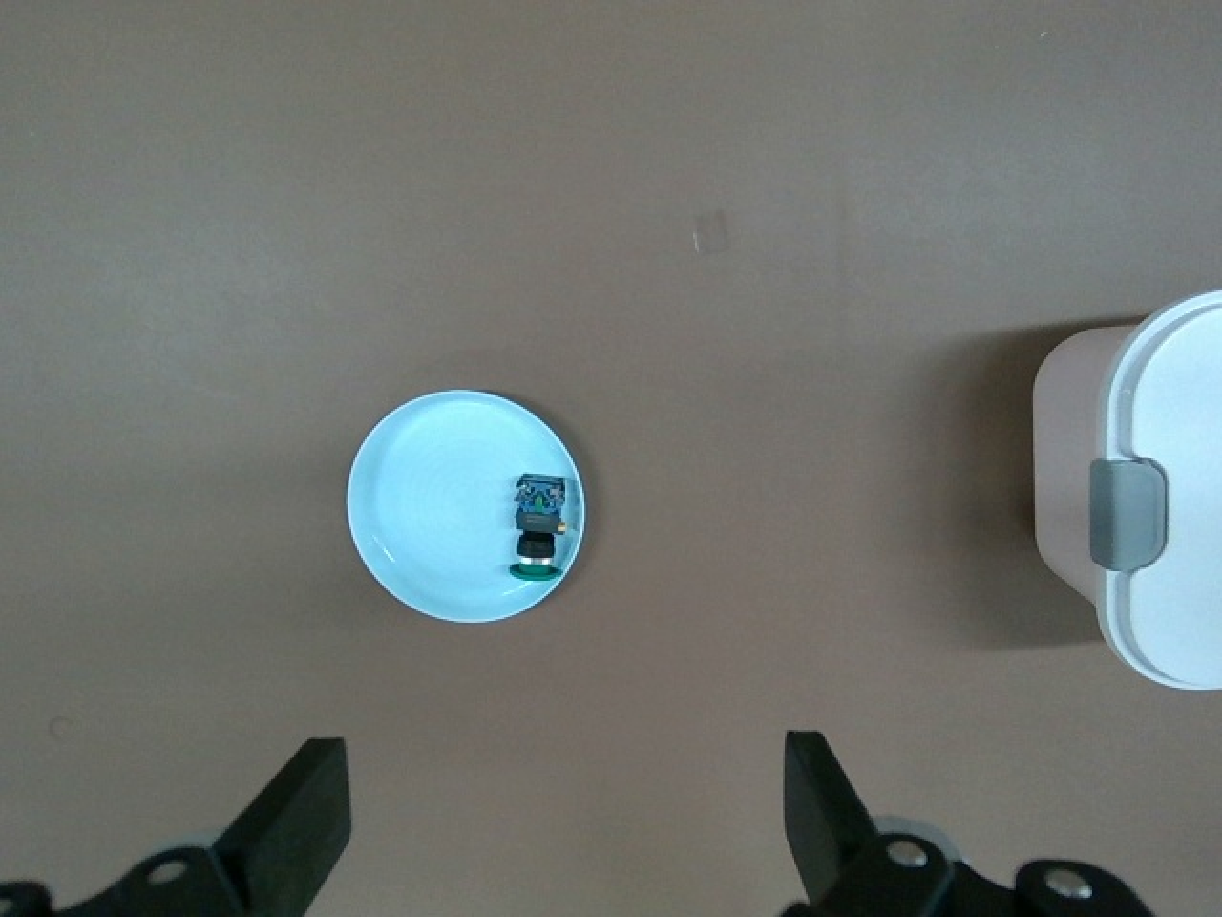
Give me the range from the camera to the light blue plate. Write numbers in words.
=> fifty-eight centimetres
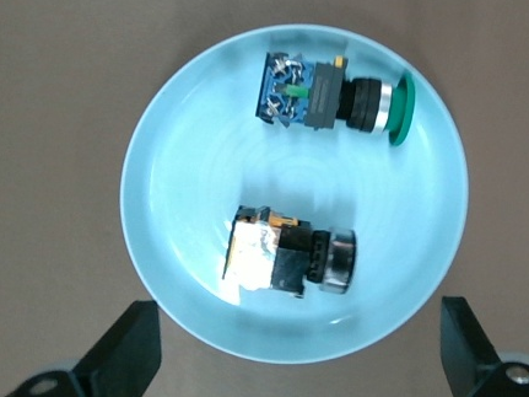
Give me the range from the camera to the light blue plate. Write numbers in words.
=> twenty-six centimetres
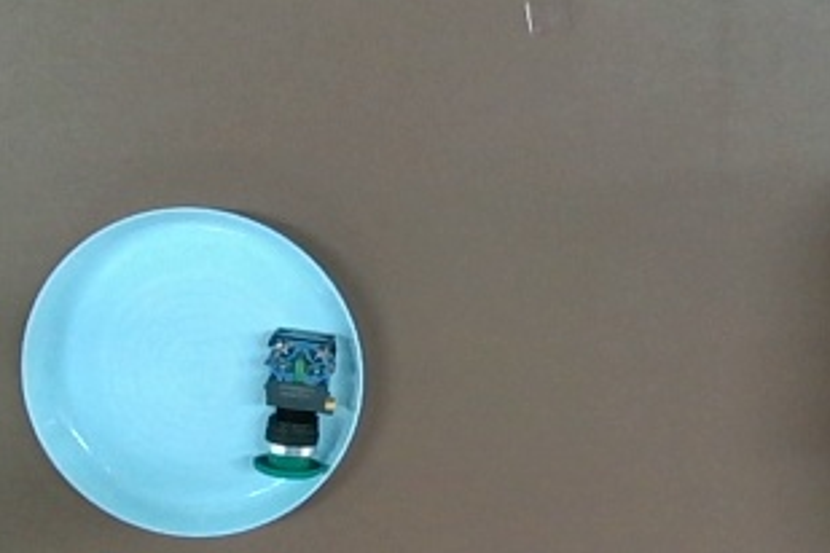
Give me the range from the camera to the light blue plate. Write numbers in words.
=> fifty-eight centimetres
